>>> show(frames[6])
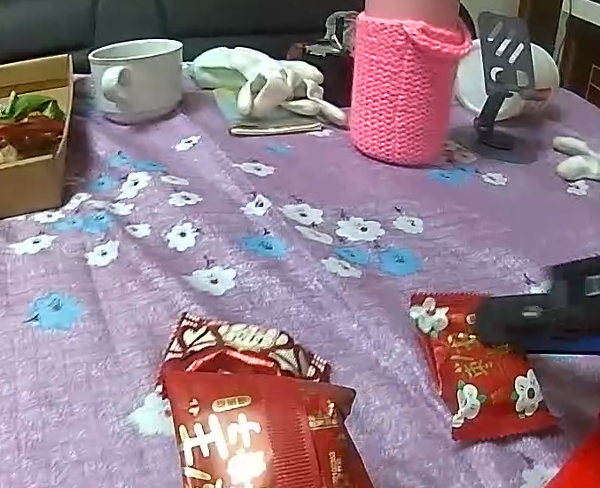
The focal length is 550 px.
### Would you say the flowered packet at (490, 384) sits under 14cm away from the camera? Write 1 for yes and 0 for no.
0

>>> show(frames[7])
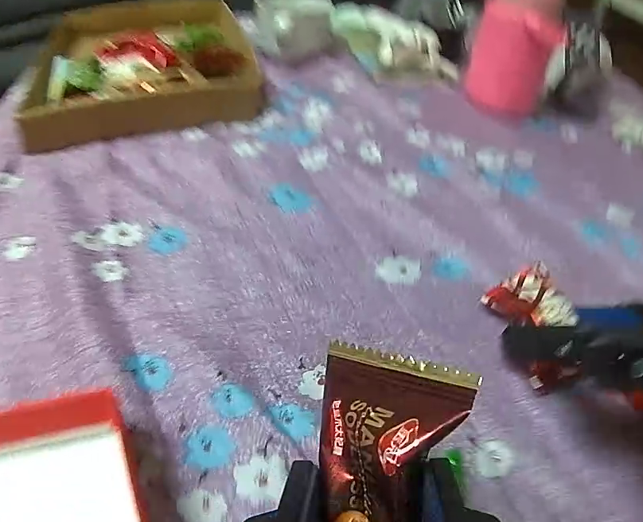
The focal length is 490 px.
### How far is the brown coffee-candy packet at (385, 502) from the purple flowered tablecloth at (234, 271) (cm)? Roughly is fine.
19

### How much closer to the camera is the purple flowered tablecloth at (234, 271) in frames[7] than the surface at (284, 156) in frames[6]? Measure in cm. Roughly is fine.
14

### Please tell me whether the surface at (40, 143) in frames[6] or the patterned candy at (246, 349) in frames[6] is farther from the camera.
surface at (40, 143) in frames[6]

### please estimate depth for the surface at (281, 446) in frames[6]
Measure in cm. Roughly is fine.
11

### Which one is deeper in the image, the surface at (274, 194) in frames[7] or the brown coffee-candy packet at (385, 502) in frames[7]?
surface at (274, 194) in frames[7]

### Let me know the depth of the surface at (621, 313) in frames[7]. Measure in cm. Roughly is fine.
22

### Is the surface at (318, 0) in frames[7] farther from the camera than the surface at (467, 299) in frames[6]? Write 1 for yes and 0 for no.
1

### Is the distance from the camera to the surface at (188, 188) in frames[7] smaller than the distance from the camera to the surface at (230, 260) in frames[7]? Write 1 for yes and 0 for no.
0

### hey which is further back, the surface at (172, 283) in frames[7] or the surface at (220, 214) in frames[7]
surface at (220, 214) in frames[7]

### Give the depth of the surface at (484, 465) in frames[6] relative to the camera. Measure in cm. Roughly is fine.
19

